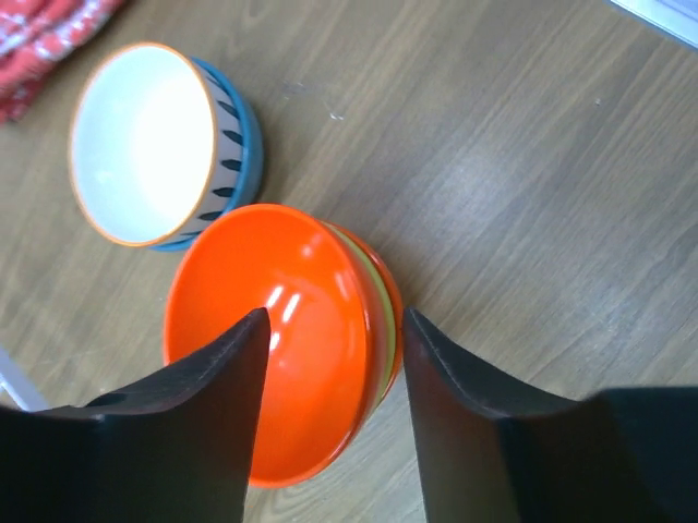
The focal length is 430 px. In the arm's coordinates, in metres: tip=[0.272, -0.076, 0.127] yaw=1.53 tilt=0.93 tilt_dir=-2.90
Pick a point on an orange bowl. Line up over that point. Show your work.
Orange bowl: at (269, 256)
Going straight down, the gripper lands at: (409, 297)
Gap right in the image ≈ -0.051 m
Gap up in the image ≈ 0.024 m
Image right, in the arm's axes = (cos(yaw), sin(yaw)) = (cos(1.53), sin(1.53)) = (0.041, 0.999)
Image up, in the arm's axes = (-sin(yaw), cos(yaw)) = (-0.999, 0.041)
Move = gap right × image right + gap up × image up = -0.051 × (0.041, 0.999) + 0.024 × (-0.999, 0.041) = (-0.026, -0.050) m
Target = tip + move = (0.272, -0.076) + (-0.026, -0.050) = (0.246, -0.126) m
Length of the move = √((-0.026)² + (-0.050)²) = 0.056 m
Lined up before the move (within 0.02 m)? 0.056 ≥ 0.02, so no
